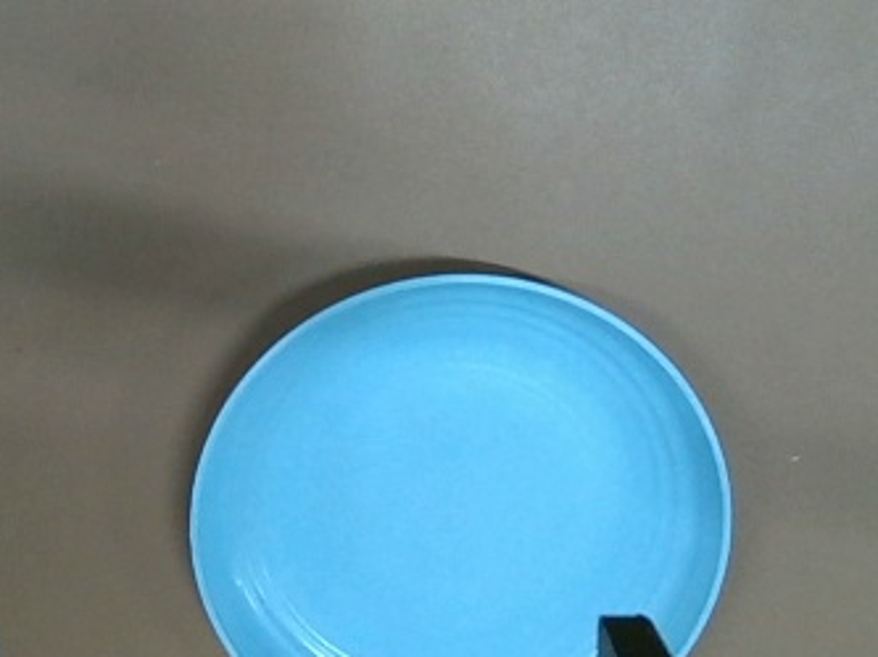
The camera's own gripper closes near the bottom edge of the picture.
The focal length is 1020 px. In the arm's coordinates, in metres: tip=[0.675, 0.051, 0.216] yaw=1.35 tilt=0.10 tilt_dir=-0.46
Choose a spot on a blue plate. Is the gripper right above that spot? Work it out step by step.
Blue plate: pixel (462, 468)
Spot straight below the gripper: (343, 314)
Gap right in the image ≈ 0.045 m
Gap up in the image ≈ -0.066 m
Image right, in the arm's axes = (cos(yaw), sin(yaw)) = (cos(1.35), sin(1.35)) = (0.219, 0.976)
Image up, in the arm's axes = (-sin(yaw), cos(yaw)) = (-0.976, 0.219)
Move = gap right × image right + gap up × image up = 0.045 × (0.219, 0.976) + (-0.066) × (-0.976, 0.219) = (0.074, 0.029) m
New position = tip + move = (0.675, 0.051) + (0.074, 0.029) = (0.749, 0.080) m
Distance to move = √(0.074² + 0.029²) = 0.079 m
Lined up (within 0.02 m)? 0.079 ≥ 0.02, so no
